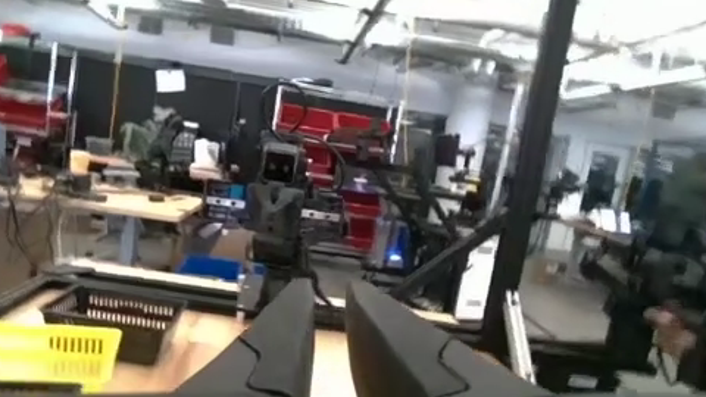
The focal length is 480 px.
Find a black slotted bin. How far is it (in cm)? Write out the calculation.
Location: (118, 308)
Edge pixels: (46, 308), (171, 335)
Span in the image = √((171 - 46)² + (335 - 308)²) = 128 px
Real span ≈ 15.9 cm
Distance from the camera = focal length · real span / span in the image = 480 · 15.9 / 128 = 59.6 cm
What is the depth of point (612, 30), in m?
3.567
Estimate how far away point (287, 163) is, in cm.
62.4
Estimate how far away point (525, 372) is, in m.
0.684
